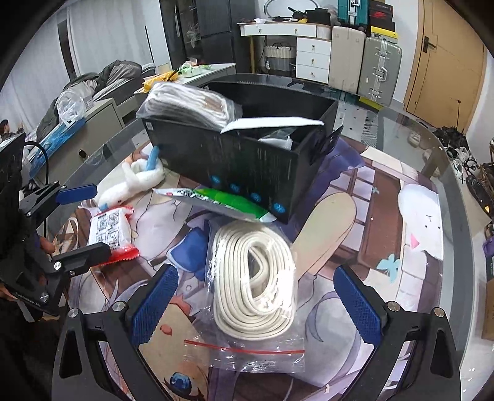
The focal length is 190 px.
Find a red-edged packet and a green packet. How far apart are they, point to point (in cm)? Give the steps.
Red-edged packet: at (110, 226), depth ≈ 13.7 cm
Green packet: at (234, 206), depth ≈ 13.5 cm
Gap across the image ≈ 12.0 cm
Depth gap = 13.7 - 13.5 = 0.2 cm
Distance = √(gap across the image² + depth gap²) = √(12.0² + 0.2²) = 12.0 cm
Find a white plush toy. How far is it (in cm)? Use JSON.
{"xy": [143, 174], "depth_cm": 17.3}
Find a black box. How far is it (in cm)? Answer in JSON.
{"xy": [232, 162], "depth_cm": 13.8}
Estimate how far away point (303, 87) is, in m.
0.438
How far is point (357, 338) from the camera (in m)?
0.100
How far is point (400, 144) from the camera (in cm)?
25.6
